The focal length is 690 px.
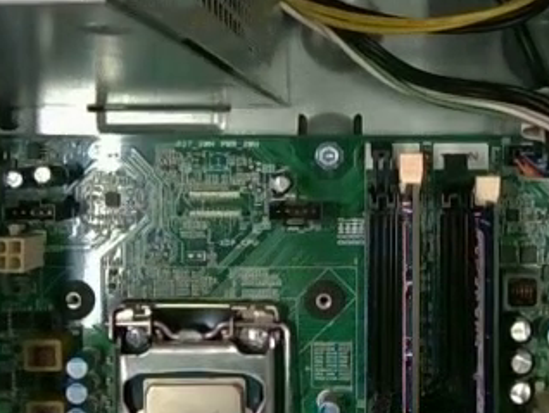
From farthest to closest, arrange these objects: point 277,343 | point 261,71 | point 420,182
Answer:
point 277,343 → point 420,182 → point 261,71

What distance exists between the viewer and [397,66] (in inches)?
7.55

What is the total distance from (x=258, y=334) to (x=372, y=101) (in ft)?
0.257

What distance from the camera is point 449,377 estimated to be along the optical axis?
0.629 ft

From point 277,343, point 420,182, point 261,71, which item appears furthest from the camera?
point 277,343

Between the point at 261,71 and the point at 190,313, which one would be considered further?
the point at 190,313

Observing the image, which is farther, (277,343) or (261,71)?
(277,343)

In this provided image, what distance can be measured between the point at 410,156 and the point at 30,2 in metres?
0.134

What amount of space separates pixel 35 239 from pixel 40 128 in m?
0.035

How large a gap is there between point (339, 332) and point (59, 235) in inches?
3.49

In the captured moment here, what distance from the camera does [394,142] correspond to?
20.1 cm

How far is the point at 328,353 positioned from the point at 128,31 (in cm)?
14.6

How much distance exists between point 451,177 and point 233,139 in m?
0.066

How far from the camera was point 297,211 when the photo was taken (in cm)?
20.5

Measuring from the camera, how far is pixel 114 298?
0.215m

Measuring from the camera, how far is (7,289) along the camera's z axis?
21.9 centimetres

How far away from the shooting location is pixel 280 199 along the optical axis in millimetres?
207

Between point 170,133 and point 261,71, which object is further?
point 170,133

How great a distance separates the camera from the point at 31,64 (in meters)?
0.119

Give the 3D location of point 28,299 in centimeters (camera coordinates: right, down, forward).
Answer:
(-7.3, 2.7, 21.9)

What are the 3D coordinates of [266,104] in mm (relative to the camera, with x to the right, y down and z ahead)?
(-2, -31, 206)

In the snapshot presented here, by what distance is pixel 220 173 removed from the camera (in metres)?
0.210

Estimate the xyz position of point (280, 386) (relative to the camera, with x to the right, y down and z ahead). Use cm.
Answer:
(0.2, 5.2, 20.7)
